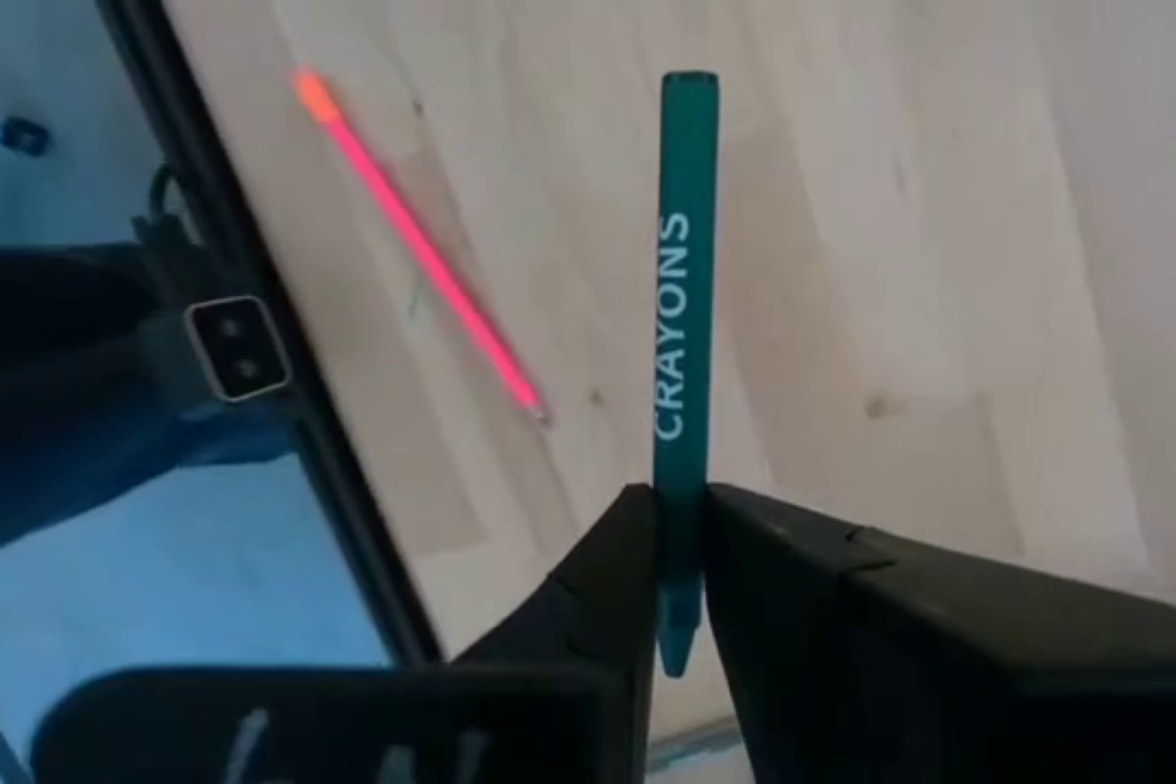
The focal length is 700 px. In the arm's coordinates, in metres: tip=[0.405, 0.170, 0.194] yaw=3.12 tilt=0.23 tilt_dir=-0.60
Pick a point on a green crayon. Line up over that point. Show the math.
Green crayon: at (676, 327)
Spot straight below the gripper: (693, 506)
Error right in the picture ≈ -0.002 m
Error up in the picture ≈ 0.028 m
Picture right, in the arm's axes = (cos(yaw), sin(yaw)) = (cos(3.12), sin(3.12)) = (-1.000, 0.022)
Picture up, in the arm's axes = (-sin(yaw), cos(yaw)) = (-0.022, -1.000)
Move = error right × picture right + error up × picture up = -0.002 × (-1.000, 0.022) + 0.028 × (-0.022, -1.000) = (0.001, -0.028) m
Target = tip + move = (0.405, 0.170) + (0.001, -0.028) = (0.406, 0.142) m
Distance to move = √(0.001² + (-0.028)²) = 0.028 m
Already lined up (within 0.02 m)? 0.028 ≥ 0.02, so no
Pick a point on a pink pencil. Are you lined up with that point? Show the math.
Pink pencil: at (419, 240)
Spot straight below the gripper: (693, 506)
Error right in the picture ≈ -0.143 m
Error up in the picture ≈ 0.034 m
Picture right, in the arm's axes = (cos(yaw), sin(yaw)) = (cos(3.12), sin(3.12)) = (-1.000, 0.022)
Picture up, in the arm's axes = (-sin(yaw), cos(yaw)) = (-0.022, -1.000)
Move = error right × picture right + error up × picture up = -0.143 × (-1.000, 0.022) + 0.034 × (-0.022, -1.000) = (0.142, -0.037) m
Target = tip + move = (0.405, 0.170) + (0.142, -0.037) = (0.547, 0.133) m
Distance to move = √(0.142² + (-0.037)²) = 0.147 m
Lined up (within 0.02 m)? 0.147 ≥ 0.02, so no
